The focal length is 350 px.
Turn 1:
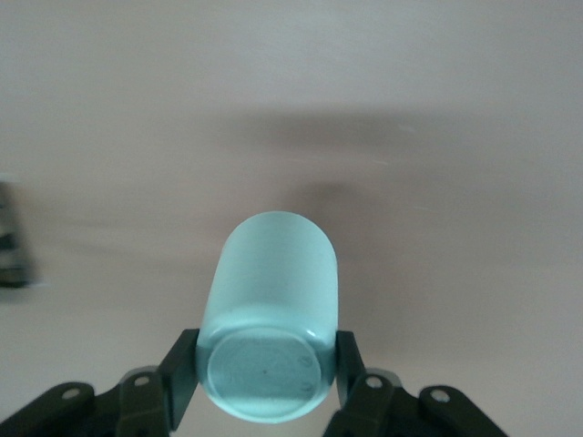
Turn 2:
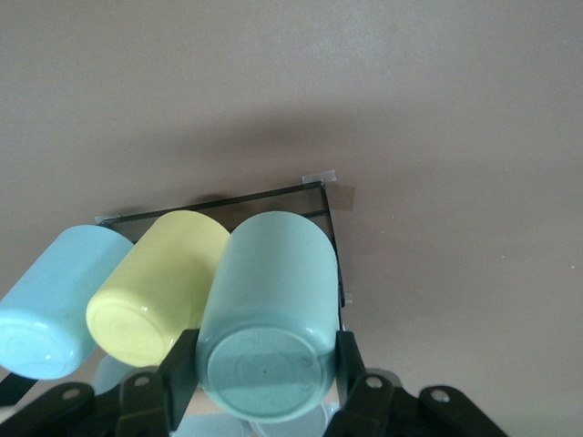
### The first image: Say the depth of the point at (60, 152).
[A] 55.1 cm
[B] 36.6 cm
[B]

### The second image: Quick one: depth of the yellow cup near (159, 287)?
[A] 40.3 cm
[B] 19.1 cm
[B]

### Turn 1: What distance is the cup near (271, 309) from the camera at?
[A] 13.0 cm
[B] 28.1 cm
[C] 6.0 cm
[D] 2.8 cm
[A]

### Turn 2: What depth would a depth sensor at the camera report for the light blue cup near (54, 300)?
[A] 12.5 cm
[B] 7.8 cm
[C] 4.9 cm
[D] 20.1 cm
[D]

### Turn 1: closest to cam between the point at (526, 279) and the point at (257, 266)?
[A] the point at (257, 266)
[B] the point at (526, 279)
[A]

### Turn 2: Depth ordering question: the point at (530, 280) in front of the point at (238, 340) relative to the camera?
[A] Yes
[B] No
[B]

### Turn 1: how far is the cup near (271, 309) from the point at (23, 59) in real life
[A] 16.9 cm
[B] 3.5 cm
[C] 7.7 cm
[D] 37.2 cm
[D]

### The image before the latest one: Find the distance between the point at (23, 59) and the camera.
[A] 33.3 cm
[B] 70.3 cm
[A]

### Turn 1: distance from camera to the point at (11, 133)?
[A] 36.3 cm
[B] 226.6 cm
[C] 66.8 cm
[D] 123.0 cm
[A]

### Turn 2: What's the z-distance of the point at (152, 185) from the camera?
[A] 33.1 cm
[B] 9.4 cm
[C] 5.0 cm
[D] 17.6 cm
[A]

